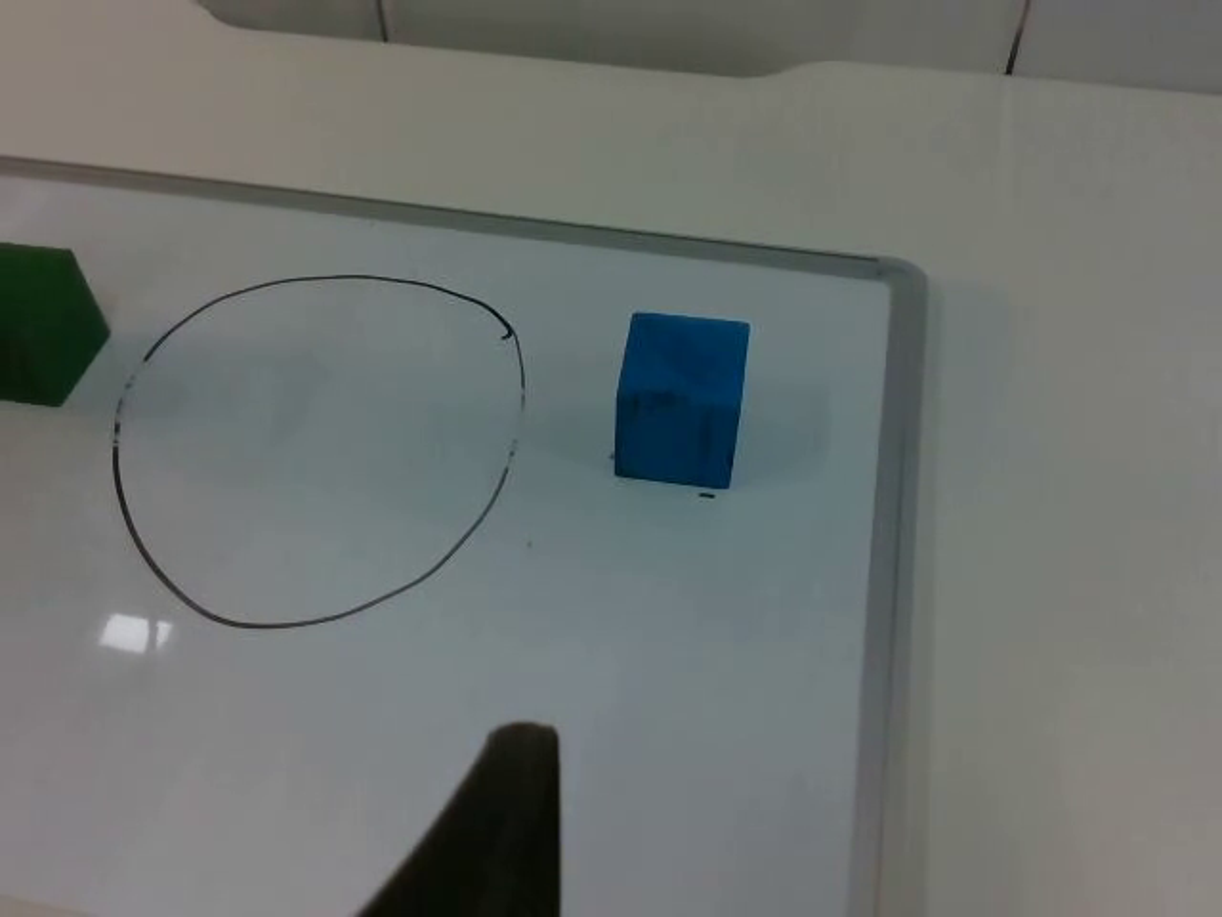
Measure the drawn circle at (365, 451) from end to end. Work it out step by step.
True span: about 17.1 cm
Endpoints: (113, 451), (514, 451)
Apparent span = 514 - 113 = 401 px
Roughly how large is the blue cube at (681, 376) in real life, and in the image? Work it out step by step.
True span: about 6.7 cm
Endpoints: (669, 481), (688, 318)
Apparent span = sqrt((688 - 669)^2 + (481 - 318)^2) = 164 px
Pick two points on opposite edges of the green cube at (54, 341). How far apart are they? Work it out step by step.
True span: about 6.8 cm
Endpoints: (54, 249), (54, 405)
Apparent span = 405 - 249 = 156 px
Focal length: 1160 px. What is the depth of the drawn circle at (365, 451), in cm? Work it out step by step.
Distance from the camera = focal length * true span / apparent span = 1160 * 17.1 / 401 = 49.5 cm
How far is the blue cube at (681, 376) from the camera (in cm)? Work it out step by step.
Distance from the camera = focal length * true span / apparent span = 1160 * 6.7 / 164 = 47.4 cm
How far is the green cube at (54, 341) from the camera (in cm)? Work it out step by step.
Distance from the camera = focal length * true span / apparent span = 1160 * 6.8 / 156 = 50.6 cm
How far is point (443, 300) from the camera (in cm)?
56.3
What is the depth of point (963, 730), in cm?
41.4
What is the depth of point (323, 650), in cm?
43.4
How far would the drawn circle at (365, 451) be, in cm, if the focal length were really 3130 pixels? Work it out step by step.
Distance from the camera = focal length * true span / apparent span = 3130 * 17.1 / 401 = 133.5 cm
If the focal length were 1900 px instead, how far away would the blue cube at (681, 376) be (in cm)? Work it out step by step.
Distance from the camera = focal length * true span / apparent span = 1900 * 6.7 / 164 = 77.6 cm
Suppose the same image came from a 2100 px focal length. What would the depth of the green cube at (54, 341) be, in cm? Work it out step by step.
Distance from the camera = focal length * true span / apparent span = 2100 * 6.8 / 156 = 91.5 cm
